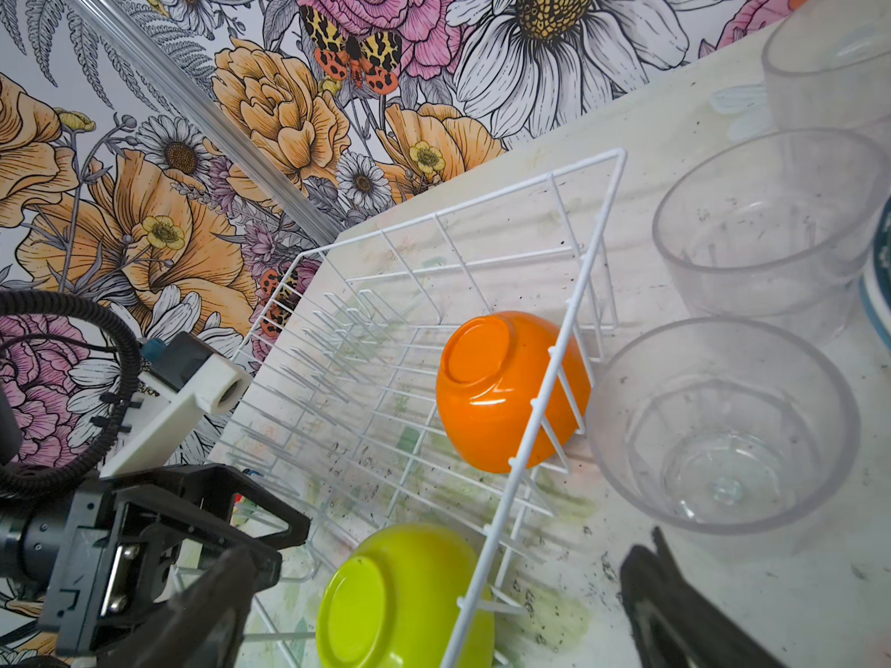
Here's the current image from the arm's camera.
In the photo, do the fingertips sit to the right or to the left of the orange bowl at column 496, row 393? -> left
Will moving the gripper forward by 0.04 meters overshoot the lime-green bowl at column 393, row 600 at the fingertips? (Y/N) -> N
Does a move to the right take the gripper toward the lime-green bowl at column 393, row 600? (Y/N) -> N
As seen in the frame, should the orange bowl at column 496, row 393 be carried up or down to reach the lime-green bowl at column 393, row 600? -> down
